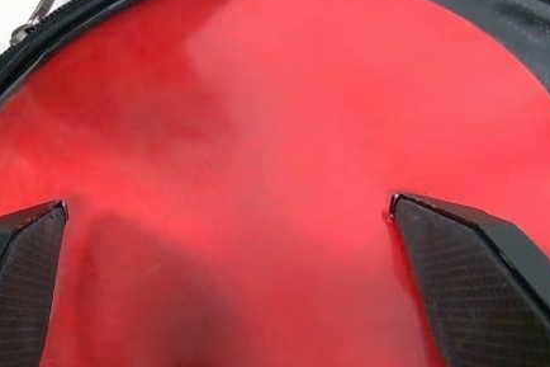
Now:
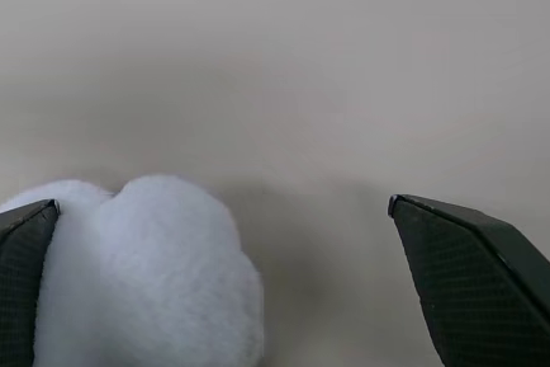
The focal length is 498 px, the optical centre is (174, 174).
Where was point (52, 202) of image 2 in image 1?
on the gripper
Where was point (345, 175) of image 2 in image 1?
out of view
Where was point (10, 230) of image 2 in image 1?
on the gripper
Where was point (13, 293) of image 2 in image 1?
on the gripper
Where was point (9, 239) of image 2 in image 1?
on the gripper
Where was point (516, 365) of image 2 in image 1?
on the gripper
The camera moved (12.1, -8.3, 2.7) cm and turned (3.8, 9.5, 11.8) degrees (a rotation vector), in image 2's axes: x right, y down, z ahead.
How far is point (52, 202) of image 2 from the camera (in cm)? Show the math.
Match in image 1: it moves with the camera, so can't triangulate
Estimated depth ≈ 9.7 cm
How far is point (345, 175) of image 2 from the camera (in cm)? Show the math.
Match in image 1: out of view, so can't triangulate
Estimated depth ≈ 12.9 cm
